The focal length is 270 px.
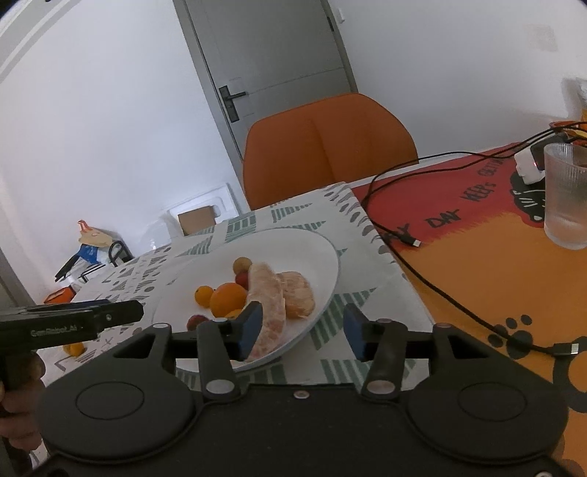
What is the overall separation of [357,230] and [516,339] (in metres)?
0.222

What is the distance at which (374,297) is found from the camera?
9.45 inches

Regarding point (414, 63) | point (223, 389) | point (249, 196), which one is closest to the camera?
point (223, 389)

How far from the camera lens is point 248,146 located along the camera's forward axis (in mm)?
701

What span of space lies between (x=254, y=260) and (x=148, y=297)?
19.0cm

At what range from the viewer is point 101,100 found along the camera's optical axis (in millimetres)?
1282

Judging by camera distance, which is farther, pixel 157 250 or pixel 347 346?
pixel 157 250

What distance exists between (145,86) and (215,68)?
0.476 meters

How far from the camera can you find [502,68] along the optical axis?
1.465ft

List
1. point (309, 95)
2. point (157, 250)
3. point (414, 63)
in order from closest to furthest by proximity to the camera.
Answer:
point (157, 250), point (414, 63), point (309, 95)

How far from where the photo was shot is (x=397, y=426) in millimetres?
43

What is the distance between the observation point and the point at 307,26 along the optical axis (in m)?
1.285

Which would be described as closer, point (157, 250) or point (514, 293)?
point (514, 293)

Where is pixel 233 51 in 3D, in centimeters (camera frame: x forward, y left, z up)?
(130.6, 40.3, 114.4)

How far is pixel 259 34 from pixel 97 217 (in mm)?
1700

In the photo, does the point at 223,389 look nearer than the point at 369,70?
Yes

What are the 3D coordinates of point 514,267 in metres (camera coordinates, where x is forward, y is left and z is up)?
(0.216, -0.215, -0.024)

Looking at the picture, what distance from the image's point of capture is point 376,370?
0.064m

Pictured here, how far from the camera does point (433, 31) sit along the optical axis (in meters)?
0.615

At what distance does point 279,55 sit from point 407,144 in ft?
3.849

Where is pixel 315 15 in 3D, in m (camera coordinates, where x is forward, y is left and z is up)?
(1.250, -0.086, 1.396)

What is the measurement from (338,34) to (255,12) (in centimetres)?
52.7

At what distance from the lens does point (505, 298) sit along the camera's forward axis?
19.3 cm
